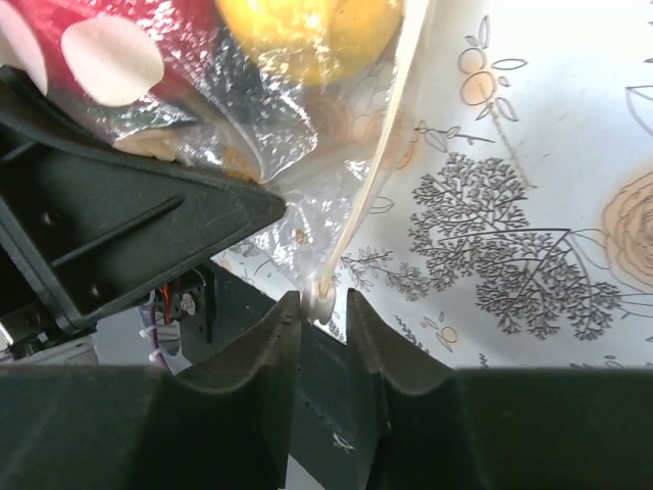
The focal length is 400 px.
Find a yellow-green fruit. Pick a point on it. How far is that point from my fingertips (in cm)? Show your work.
Where the fingertips would meet: at (323, 301), depth ≈ 14.9 cm
Yellow-green fruit: at (307, 41), depth ≈ 12.3 cm
Ahead = object depth - fingertip depth = 12.3 - 14.9 = -2.6 cm
Right of the fingertips ≈ -0.5 cm
Down from the fingertips ≈ -8.3 cm
Total distance = sqrt(ahead^2 + right^2 + down^2) = sqrt((-2.6)^2 + (-0.5)^2 + (-8.3)^2) = 8.7 cm
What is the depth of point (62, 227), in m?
0.139
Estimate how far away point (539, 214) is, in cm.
14.1
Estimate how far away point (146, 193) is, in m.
0.141
